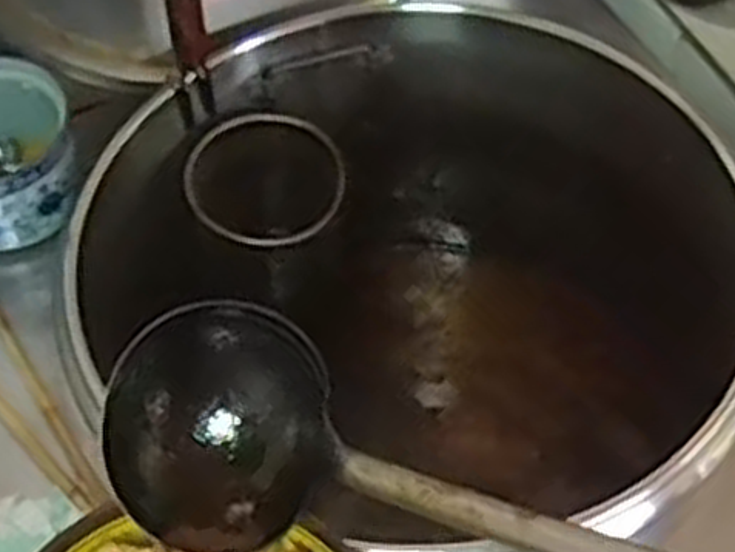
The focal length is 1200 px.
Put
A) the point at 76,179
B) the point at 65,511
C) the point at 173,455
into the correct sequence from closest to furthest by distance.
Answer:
the point at 173,455
the point at 65,511
the point at 76,179

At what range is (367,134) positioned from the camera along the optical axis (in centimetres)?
106.4

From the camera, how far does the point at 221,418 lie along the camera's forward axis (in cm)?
62.3

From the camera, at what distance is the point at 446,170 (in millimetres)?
1080

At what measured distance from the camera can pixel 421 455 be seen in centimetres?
106.4

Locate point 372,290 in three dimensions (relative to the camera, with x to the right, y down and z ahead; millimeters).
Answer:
(4, 14, 1107)

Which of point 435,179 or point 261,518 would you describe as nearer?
point 261,518

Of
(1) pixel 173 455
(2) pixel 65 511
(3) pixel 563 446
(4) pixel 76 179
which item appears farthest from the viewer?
(3) pixel 563 446

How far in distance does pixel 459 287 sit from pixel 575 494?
21.5cm

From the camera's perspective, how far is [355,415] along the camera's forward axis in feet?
3.496

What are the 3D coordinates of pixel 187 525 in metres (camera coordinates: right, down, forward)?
(-0.093, 0.128, 0.613)

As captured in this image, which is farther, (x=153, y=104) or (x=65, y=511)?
(x=153, y=104)

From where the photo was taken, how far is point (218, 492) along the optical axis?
621 millimetres

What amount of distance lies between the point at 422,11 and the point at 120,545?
0.466 meters

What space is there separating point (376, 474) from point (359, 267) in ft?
1.828

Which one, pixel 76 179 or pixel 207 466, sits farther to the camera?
pixel 76 179

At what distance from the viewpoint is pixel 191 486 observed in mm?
617

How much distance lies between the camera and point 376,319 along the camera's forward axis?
1105 mm

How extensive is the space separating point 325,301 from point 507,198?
0.188m

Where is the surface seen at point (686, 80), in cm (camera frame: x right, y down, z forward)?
(26.6, -16.2, 101.4)

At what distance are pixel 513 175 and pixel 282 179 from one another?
199 mm

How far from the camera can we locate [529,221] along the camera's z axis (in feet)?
3.517

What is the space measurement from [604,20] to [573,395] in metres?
0.326
